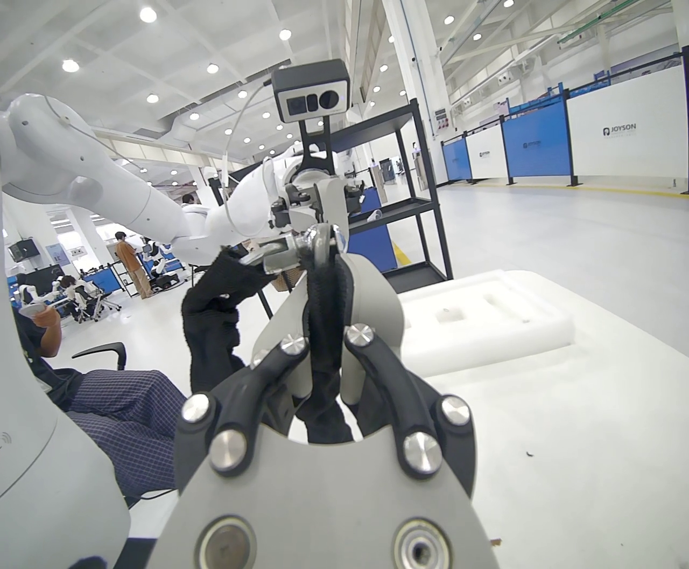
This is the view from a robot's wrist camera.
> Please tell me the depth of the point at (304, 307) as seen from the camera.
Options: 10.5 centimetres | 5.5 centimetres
10.5 centimetres
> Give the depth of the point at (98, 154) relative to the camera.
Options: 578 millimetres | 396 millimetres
396 millimetres
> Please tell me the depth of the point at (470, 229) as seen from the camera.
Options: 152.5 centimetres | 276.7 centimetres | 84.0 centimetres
276.7 centimetres
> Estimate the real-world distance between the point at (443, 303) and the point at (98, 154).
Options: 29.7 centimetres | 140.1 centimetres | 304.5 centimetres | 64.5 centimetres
64.5 centimetres
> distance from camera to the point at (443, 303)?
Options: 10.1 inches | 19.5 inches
19.5 inches
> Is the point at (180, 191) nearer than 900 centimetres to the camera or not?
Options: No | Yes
Yes
